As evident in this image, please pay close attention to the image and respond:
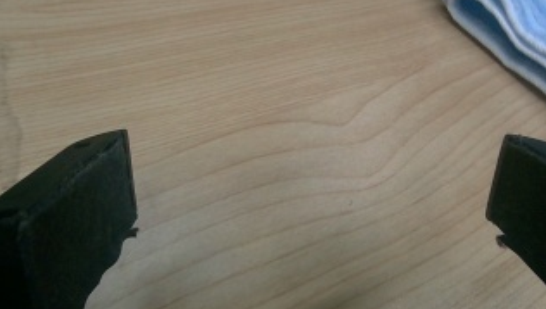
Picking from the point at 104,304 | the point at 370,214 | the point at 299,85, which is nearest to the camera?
the point at 104,304

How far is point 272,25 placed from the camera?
0.187 m

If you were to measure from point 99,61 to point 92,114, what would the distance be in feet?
0.096

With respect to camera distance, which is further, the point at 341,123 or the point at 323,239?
the point at 341,123

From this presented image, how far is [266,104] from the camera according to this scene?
0.523ft

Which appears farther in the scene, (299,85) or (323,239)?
(299,85)

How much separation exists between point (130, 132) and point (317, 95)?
79 millimetres

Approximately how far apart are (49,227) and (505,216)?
0.095m

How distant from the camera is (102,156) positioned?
77mm

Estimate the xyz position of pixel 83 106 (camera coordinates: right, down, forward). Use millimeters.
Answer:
(-75, -19, 148)

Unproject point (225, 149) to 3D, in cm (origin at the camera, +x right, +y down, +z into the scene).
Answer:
(-1.8, -0.2, 14.5)

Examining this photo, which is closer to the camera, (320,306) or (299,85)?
(320,306)

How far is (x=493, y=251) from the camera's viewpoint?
13.5cm

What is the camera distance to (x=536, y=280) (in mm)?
131

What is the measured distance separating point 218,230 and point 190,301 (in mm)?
23

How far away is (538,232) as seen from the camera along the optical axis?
0.260 feet

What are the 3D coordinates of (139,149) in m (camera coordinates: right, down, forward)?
(-0.050, -0.002, 0.141)

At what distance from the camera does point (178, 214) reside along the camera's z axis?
0.424 ft

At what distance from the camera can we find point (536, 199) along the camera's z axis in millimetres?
78

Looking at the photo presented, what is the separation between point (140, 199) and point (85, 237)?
59 mm

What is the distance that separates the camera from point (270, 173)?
0.142 m

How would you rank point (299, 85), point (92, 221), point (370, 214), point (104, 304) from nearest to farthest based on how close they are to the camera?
point (92, 221) → point (104, 304) → point (370, 214) → point (299, 85)

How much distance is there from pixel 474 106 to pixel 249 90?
105 mm
